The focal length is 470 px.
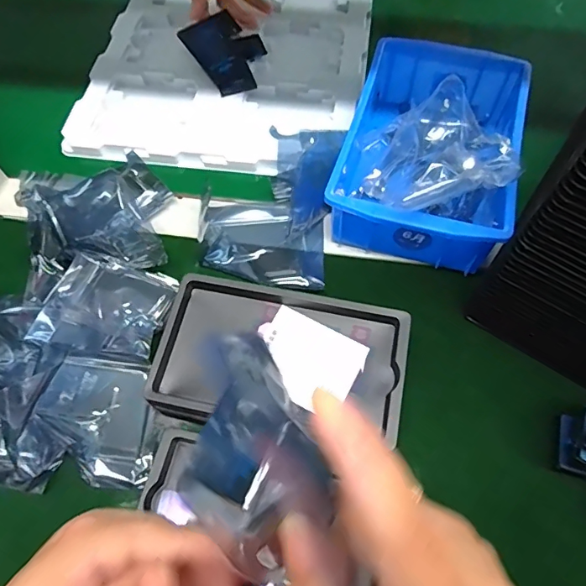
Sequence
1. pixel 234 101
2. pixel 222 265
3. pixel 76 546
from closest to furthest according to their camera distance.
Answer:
pixel 76 546 < pixel 222 265 < pixel 234 101

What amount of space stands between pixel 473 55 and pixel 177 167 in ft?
0.94

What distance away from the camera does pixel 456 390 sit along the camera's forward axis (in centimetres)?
32.9

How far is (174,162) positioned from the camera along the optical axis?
17.40 inches

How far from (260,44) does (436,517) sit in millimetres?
490

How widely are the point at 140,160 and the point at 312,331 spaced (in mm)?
247

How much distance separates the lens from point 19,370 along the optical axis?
0.34 metres

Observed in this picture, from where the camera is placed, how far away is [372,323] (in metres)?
0.32

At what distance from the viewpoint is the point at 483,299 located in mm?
363

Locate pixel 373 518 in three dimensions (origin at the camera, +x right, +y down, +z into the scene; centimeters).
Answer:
(2.0, 5.7, 11.9)

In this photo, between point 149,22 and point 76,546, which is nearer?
point 76,546

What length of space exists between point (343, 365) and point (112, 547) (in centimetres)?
17.1

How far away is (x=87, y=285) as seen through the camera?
0.36m

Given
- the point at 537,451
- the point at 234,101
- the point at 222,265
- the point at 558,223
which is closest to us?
the point at 558,223

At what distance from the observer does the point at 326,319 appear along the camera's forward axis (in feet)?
1.06

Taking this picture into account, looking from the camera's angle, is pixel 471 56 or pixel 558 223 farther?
pixel 471 56

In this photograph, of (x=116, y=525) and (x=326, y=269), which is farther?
(x=326, y=269)

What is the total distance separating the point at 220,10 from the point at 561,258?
1.409 ft

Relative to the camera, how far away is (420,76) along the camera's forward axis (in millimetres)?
430

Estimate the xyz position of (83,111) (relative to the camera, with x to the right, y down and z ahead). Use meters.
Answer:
(-0.208, -0.181, 0.466)

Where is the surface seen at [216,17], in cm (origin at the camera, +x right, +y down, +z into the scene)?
(-8.1, -29.3, 49.7)

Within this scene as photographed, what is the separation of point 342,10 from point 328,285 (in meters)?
0.36

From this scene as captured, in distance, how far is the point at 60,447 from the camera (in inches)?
12.63
